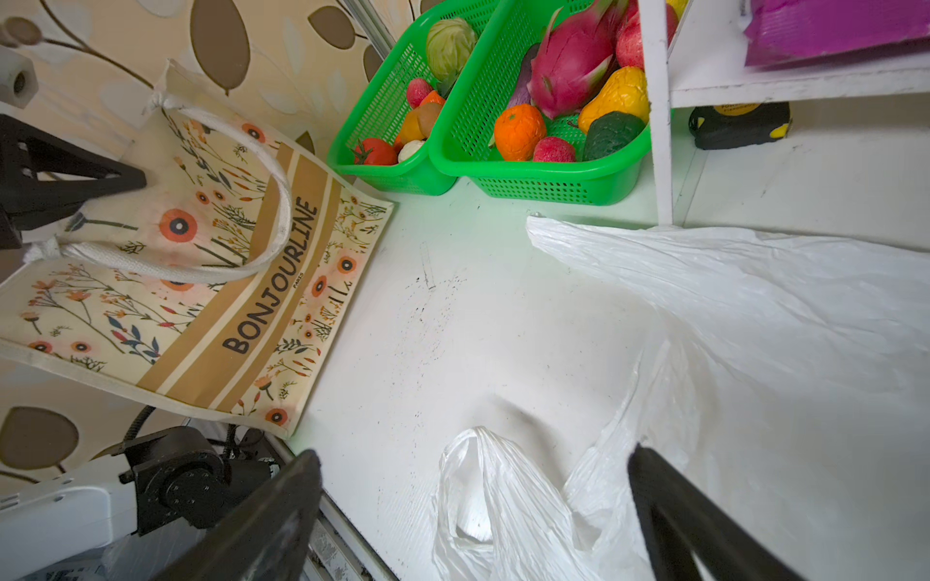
> Is the bag seen at 208,347 supposed to come closer to the camera or go farther from the camera to get to the white shelf rack seen at 702,75?
closer
> If the robot picked up the white shelf rack seen at 702,75, would it need to carry it left or right to reach the bag seen at 208,347?
left
> Down or up in the picture: which way must the bag seen at 208,347 go to end up at the white shelf rack seen at 702,75?
up
